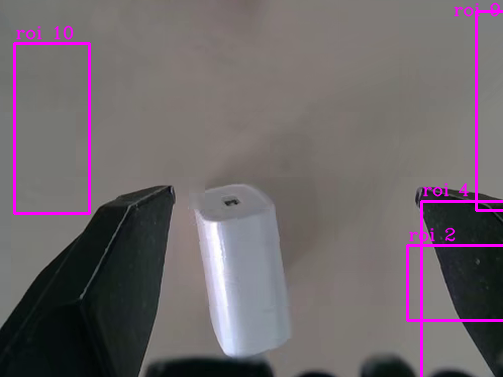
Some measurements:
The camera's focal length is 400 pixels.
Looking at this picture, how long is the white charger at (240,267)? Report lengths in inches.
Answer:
2.2
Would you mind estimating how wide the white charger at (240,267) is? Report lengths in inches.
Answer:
1.0
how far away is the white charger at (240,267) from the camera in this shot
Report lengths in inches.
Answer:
4.8
